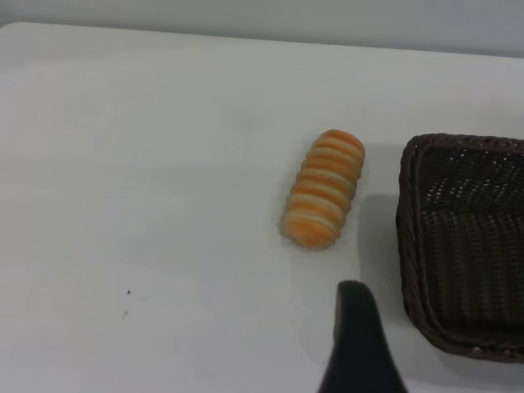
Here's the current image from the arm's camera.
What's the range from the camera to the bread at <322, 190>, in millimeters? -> 511 mm.
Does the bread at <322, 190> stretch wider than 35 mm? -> Yes.
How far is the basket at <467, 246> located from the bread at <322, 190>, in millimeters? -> 164 mm.
